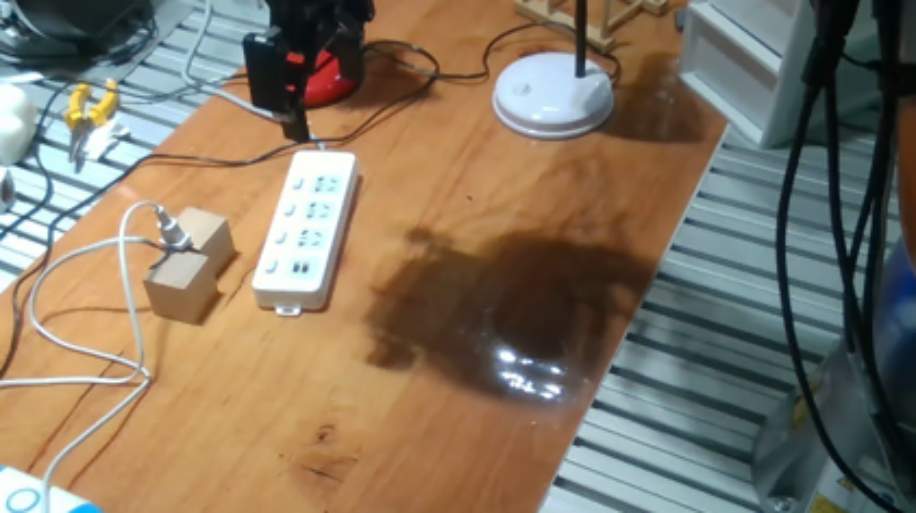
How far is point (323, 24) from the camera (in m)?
0.76
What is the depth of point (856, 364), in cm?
69.3
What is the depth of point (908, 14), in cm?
50.2
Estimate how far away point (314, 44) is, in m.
0.76
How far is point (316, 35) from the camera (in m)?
0.76
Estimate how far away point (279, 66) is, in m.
0.74
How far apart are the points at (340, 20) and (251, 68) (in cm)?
8.7
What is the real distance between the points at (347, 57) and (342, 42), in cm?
1.4
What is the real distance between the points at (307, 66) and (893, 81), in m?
0.42
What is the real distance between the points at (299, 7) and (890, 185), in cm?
43.4
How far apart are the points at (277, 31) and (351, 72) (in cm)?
12.9
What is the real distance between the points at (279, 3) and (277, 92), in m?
0.06
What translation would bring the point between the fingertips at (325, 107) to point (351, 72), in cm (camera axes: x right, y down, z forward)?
2.0, -3.4, 1.9
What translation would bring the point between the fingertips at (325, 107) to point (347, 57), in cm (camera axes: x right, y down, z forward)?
1.7, -4.4, 0.9
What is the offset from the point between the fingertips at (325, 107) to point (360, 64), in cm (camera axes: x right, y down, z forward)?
2.8, -3.9, 0.9
